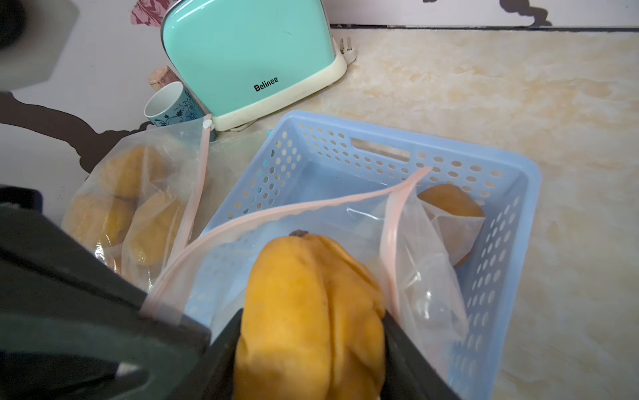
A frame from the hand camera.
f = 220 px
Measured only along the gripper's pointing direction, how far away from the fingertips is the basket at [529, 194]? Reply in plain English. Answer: Around 8.1 centimeters to go.
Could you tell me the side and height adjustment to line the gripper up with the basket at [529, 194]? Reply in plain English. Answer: 15.5 centimeters to the right and 1.5 centimeters up, roughly.
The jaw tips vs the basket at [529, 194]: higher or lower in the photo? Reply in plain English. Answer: The jaw tips are lower in the photo.
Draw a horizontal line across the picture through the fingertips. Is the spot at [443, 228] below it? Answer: No.
